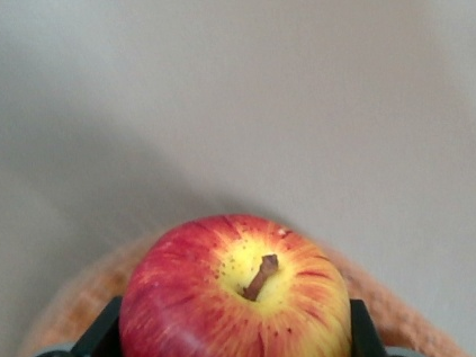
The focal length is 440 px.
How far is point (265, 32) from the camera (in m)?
0.328
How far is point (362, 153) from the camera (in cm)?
33.4
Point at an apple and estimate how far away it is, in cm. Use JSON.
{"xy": [235, 337], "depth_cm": 11.1}
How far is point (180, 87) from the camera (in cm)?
31.7
